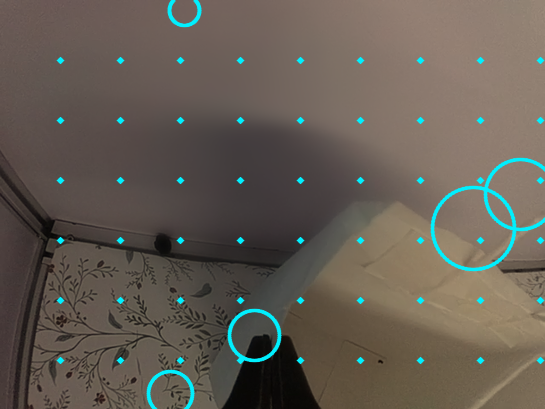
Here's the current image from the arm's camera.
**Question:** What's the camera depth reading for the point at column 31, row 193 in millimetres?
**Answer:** The distance between the lens and the point at column 31, row 193 is 292 millimetres.

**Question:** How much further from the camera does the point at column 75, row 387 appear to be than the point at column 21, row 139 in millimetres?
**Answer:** The offset in depth of the point at column 75, row 387 relative to the point at column 21, row 139 is 32 millimetres.

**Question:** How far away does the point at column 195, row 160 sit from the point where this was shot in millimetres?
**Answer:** The distance from the camera to the point at column 195, row 160 is 246 millimetres.

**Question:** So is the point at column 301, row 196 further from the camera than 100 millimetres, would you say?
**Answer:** Yes

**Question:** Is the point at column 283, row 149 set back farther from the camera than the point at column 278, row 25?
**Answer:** Yes

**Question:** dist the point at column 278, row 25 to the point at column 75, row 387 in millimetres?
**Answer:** The real-world distance between the point at column 278, row 25 and the point at column 75, row 387 is approximately 410 millimetres.

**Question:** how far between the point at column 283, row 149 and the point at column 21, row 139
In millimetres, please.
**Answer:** Taking depth into account, the point at column 283, row 149 and the point at column 21, row 139 are 257 millimetres apart.

